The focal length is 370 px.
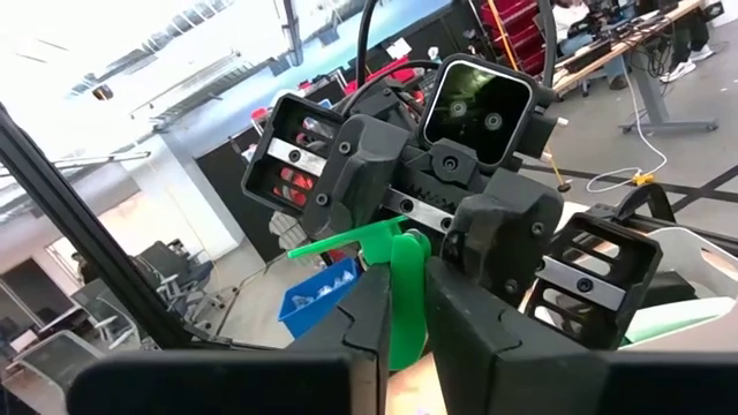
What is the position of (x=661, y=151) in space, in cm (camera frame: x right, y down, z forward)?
(171.7, -34.4, 217.6)

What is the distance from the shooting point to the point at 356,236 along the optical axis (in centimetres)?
11.3

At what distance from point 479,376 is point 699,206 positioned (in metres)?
2.182

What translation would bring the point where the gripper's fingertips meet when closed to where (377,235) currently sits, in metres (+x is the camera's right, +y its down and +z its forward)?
(-0.008, -0.011, 0.001)

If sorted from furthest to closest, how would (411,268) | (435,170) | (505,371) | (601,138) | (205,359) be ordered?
1. (601,138)
2. (435,170)
3. (411,268)
4. (505,371)
5. (205,359)

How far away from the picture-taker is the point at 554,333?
6.3 cm

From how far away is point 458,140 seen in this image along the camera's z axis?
171mm

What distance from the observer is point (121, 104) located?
4.186 metres

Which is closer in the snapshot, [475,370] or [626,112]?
[475,370]

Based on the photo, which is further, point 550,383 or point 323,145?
point 323,145

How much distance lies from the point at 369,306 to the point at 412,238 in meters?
0.034

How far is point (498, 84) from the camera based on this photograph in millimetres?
166

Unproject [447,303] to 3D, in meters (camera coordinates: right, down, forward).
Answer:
(0.017, 0.020, 0.081)

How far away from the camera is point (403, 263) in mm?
104

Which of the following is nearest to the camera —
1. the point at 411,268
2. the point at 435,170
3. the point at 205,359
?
the point at 205,359

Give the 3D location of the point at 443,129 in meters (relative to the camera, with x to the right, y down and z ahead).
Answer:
(0.033, -0.037, 0.171)

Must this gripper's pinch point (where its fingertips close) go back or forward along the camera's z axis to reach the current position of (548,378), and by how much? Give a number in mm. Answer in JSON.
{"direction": "back", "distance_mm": 65}

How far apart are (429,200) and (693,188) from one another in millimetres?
2235

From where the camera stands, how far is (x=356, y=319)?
6.9 cm

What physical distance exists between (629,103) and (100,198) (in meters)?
5.296

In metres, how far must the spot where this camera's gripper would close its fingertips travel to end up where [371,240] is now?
0.014

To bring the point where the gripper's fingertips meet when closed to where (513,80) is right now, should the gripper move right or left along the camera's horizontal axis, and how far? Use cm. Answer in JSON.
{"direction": "right", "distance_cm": 5.3}

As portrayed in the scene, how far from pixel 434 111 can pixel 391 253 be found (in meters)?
0.089

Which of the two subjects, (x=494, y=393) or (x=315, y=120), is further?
(x=315, y=120)

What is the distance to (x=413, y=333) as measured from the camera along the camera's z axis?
107 mm

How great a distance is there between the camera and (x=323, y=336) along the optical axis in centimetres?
6.3

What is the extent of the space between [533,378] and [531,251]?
0.102 meters
